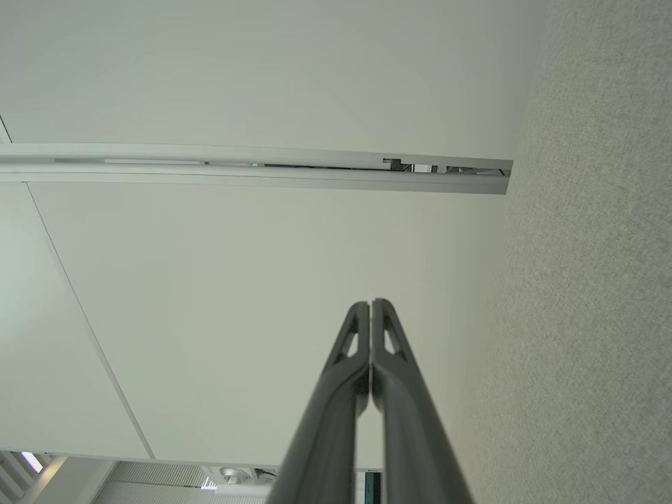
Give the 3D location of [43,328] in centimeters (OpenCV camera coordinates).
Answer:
(-73.8, 19.5, 91.0)

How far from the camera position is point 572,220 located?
0.753ft

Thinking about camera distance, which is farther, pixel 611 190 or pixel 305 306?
pixel 305 306

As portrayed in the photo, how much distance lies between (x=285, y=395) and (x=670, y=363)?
3.036 ft

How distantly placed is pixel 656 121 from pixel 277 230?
2.158 ft

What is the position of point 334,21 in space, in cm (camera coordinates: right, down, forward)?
(-0.2, -38.0, 59.8)

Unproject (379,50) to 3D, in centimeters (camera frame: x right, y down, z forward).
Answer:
(7.5, -34.0, 60.7)

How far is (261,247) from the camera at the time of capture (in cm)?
77.4

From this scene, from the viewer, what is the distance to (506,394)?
0.312 metres

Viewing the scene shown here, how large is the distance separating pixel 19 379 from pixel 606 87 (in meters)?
1.397

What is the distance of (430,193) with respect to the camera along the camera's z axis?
688mm

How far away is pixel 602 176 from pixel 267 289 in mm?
704

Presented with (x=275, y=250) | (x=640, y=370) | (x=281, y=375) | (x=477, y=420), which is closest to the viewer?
(x=640, y=370)

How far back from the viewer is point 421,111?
0.638 meters

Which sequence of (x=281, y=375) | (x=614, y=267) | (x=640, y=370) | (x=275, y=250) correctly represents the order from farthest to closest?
(x=281, y=375) > (x=275, y=250) > (x=614, y=267) > (x=640, y=370)

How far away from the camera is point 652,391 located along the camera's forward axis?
0.147 m

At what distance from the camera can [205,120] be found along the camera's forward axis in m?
0.689

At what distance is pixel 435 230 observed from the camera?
716mm

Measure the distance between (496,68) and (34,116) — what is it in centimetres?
86.4

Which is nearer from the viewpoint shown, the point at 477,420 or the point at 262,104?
the point at 477,420

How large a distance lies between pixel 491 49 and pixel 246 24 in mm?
414

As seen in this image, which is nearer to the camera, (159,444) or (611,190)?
(611,190)

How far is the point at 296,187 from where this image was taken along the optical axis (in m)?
0.716
